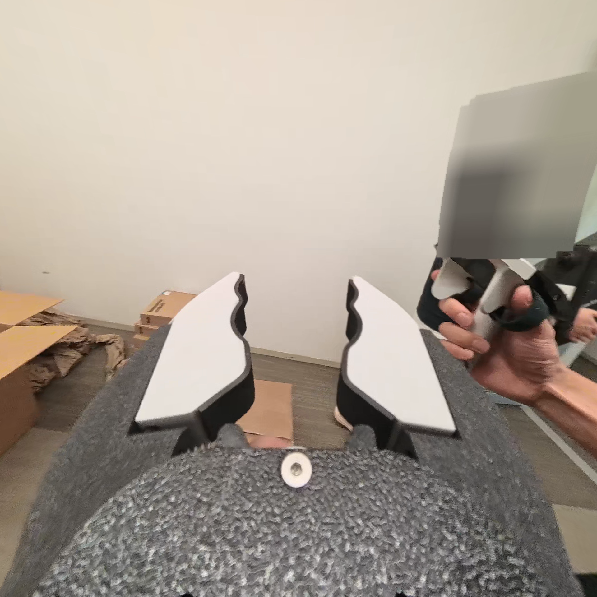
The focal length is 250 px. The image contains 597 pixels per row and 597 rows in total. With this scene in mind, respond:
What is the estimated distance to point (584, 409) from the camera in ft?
0.809

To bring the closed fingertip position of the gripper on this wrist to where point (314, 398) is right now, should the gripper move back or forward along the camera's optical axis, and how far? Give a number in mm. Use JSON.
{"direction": "forward", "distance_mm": 1648}

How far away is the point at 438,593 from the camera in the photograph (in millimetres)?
36

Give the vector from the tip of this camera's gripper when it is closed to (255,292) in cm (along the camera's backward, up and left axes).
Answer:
(-174.4, 3.7, 32.6)

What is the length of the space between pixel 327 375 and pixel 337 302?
2.032 feet

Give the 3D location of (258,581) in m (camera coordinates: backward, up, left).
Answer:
(-0.037, -0.042, 0.006)

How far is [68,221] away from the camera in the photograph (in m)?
1.702

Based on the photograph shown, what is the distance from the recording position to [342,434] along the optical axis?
1562 mm

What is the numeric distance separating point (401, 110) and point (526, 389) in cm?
166.6

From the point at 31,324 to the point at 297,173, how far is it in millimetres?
1893

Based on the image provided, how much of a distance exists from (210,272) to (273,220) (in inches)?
23.69

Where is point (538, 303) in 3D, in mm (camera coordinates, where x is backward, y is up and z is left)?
(-235, -4, -225)

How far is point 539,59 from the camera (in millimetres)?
1321

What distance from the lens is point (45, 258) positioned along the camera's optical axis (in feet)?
5.940

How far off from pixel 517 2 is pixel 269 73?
1.271m

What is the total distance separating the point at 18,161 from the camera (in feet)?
5.124

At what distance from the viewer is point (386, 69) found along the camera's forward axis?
135.3cm

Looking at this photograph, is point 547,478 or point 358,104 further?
point 547,478

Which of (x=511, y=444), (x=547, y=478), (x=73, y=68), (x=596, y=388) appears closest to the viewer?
(x=511, y=444)

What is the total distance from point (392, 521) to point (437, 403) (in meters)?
0.033

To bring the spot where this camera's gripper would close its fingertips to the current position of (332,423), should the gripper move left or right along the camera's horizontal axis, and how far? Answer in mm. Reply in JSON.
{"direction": "right", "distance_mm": 223}

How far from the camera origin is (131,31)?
1.313m

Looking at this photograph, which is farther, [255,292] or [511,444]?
[255,292]

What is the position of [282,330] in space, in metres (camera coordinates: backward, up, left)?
(-2.018, -0.262, 0.129)

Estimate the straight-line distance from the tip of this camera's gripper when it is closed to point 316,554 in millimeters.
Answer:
115

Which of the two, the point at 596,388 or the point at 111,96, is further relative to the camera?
the point at 111,96

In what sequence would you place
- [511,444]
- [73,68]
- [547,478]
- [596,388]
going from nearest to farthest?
1. [511,444]
2. [596,388]
3. [73,68]
4. [547,478]
